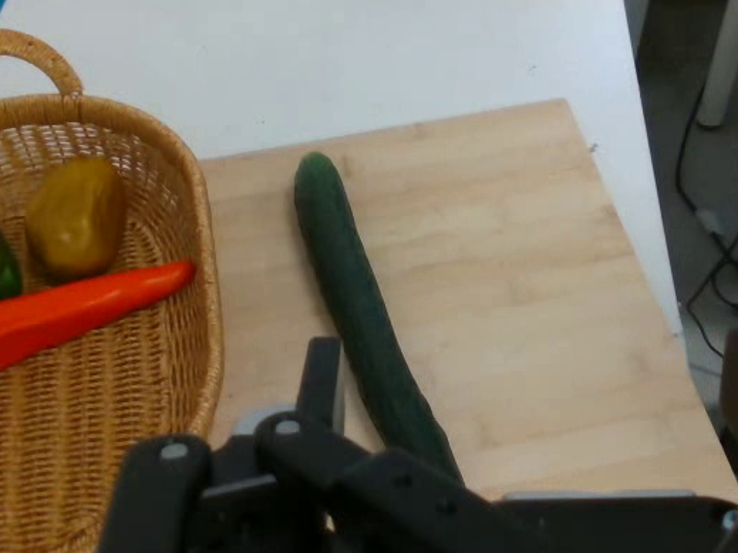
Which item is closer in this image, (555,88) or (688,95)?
(555,88)

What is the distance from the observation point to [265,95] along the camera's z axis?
2.433 ft

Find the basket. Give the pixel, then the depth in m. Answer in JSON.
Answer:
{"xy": [191, 347], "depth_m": 0.569}

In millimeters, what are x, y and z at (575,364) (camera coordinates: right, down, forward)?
(134, 57, 556)

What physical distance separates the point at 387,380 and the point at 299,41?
0.386 meters

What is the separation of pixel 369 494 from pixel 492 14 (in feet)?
2.405

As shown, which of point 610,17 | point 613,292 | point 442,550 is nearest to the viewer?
point 442,550

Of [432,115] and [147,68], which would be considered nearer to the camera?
[432,115]

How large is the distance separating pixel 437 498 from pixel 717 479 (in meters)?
0.450

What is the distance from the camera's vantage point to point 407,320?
58.4 cm

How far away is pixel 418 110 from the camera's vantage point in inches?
28.24

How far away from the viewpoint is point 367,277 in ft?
1.866

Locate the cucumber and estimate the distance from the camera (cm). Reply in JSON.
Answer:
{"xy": [361, 312], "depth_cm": 55.0}

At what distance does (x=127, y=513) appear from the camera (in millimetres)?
115

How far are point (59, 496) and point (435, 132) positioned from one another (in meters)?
0.381

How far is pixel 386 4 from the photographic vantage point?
0.804 m

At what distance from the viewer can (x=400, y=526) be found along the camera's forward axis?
10.7 centimetres

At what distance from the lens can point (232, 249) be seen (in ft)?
2.067

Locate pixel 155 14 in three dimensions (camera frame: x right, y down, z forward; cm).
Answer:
(-20.1, -24.7, 81.7)
